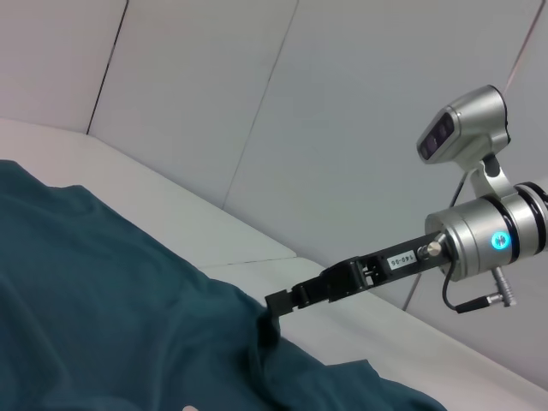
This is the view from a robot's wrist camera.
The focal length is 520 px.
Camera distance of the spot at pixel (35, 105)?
Roughly 40.0 in from the viewpoint.
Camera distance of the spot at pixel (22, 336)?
Roughly 13.8 in from the viewpoint.
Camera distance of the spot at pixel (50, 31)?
Roughly 38.5 in from the viewpoint.
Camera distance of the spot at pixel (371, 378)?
Roughly 17.9 in from the viewpoint.
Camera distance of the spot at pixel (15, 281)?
Roughly 16.7 in from the viewpoint.
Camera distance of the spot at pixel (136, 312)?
Roughly 17.9 in from the viewpoint.
